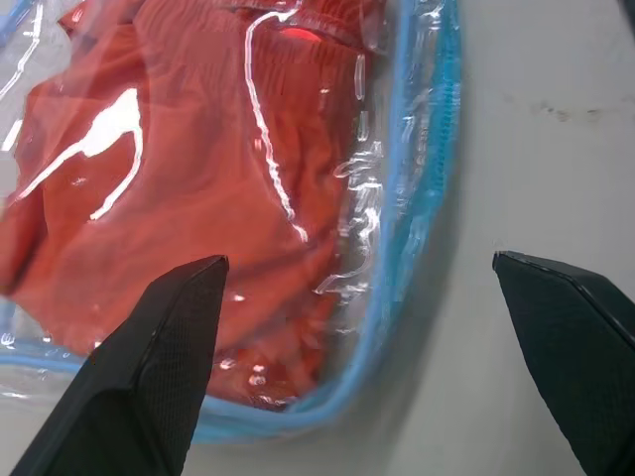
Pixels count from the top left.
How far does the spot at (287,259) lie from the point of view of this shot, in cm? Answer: ~12.7 cm.
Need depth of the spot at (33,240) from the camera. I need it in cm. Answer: ~14.2 cm.
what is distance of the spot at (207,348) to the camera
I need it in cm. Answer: ~8.3 cm.
